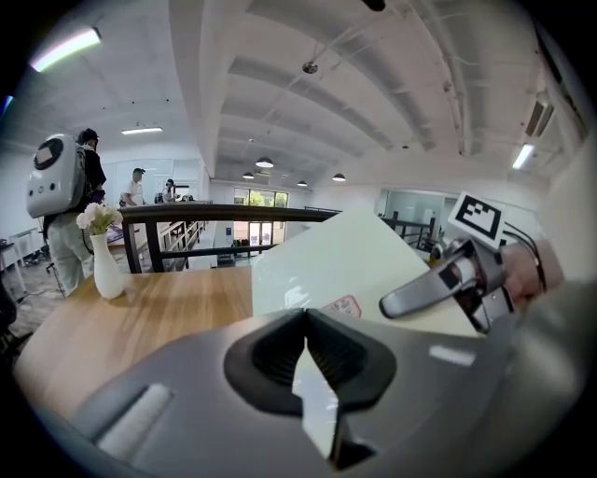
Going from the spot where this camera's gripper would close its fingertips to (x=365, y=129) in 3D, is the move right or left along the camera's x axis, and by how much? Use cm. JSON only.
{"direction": "right", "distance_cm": 197.1}

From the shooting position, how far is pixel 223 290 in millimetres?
428

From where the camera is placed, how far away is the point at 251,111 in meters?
2.99

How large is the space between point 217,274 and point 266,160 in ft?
13.41

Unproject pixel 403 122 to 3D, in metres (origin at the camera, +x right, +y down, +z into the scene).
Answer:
(2.940, -3.415, 2.889)

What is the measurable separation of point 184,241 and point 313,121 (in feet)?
15.16

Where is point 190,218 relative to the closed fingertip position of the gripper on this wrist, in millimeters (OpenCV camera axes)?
(-547, -151, 460)

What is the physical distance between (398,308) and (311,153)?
687.5 cm

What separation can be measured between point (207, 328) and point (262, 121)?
16.785ft

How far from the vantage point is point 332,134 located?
14.143 ft

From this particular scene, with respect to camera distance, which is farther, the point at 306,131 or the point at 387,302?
the point at 306,131

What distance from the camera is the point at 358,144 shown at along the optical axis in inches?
187.21

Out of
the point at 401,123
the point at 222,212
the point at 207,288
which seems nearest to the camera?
the point at 207,288

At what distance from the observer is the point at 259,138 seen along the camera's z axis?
4.44m

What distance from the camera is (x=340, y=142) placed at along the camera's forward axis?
4769mm

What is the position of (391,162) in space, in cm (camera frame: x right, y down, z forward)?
(353.4, -305.8, 470.8)

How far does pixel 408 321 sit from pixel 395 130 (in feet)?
18.59

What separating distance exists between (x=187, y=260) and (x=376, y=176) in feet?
21.72

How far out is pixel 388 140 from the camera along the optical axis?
413.4cm

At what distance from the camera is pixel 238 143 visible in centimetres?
456.4

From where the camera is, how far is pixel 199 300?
358 mm

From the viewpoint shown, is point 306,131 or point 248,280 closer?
point 248,280

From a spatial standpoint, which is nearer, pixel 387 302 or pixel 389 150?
pixel 387 302

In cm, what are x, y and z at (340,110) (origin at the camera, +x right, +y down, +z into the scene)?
(102.8, -348.9, 296.9)

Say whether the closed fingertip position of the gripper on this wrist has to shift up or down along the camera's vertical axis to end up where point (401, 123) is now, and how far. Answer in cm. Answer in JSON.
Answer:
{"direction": "up", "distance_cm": 348.1}

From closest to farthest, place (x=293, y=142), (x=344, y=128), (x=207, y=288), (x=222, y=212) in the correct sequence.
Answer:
(x=207, y=288) → (x=222, y=212) → (x=344, y=128) → (x=293, y=142)

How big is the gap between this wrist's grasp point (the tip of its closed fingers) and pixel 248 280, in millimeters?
468
